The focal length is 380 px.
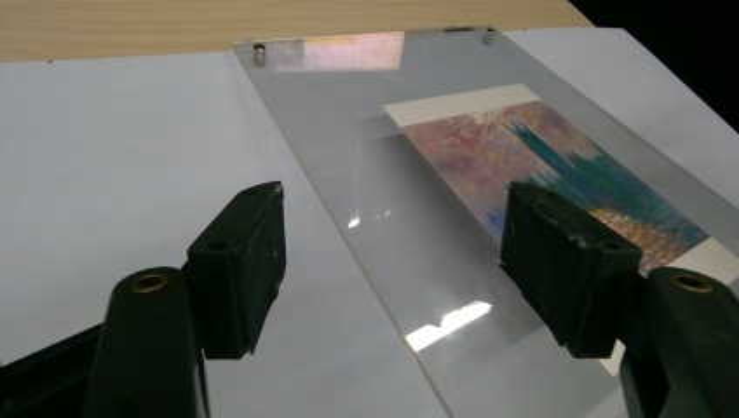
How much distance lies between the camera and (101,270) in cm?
16.8

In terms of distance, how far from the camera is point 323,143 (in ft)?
0.792

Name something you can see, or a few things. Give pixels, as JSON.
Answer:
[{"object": "clear acrylic sheet", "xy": [375, 216]}]

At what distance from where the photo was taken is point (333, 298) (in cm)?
19.2

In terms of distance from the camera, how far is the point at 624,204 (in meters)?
0.220

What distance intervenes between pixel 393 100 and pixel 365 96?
2.1 cm

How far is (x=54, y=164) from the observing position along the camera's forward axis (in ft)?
0.609

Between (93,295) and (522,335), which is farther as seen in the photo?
(522,335)

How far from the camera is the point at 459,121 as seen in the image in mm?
243

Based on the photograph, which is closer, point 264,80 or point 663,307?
point 663,307

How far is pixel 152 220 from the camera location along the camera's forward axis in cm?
18.6

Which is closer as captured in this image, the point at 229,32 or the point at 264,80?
the point at 264,80

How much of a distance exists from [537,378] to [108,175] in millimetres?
247

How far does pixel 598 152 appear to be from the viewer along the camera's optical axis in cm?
25.1

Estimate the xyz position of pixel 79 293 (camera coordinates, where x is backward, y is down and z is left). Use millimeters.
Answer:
(-160, 36, 124)

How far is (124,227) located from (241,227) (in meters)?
0.139

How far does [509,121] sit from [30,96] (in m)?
0.281

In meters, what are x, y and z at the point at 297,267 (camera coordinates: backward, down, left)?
(-0.195, 0.030, 0.037)
